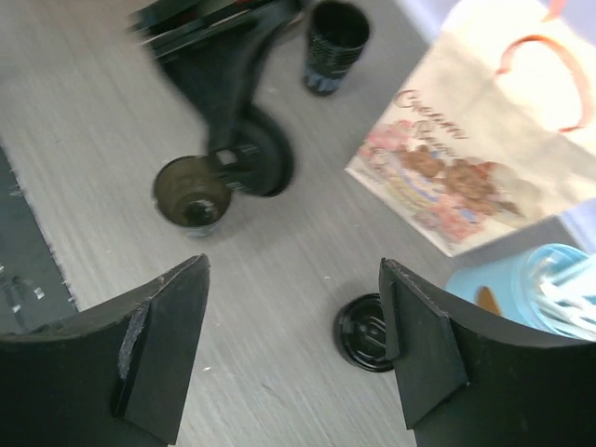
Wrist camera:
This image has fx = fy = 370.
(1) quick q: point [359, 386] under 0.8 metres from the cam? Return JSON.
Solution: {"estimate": true}
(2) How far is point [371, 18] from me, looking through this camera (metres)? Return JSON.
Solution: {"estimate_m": 0.669}
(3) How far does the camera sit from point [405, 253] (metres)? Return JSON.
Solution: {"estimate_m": 0.543}
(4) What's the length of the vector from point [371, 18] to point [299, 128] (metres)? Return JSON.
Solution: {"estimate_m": 0.283}
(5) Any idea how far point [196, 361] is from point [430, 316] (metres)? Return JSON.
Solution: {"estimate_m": 0.416}
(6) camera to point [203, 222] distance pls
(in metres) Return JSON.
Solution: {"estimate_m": 0.496}
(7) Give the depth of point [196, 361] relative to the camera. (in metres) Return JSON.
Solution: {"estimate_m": 0.447}
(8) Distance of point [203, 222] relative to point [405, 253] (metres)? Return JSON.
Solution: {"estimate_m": 0.296}
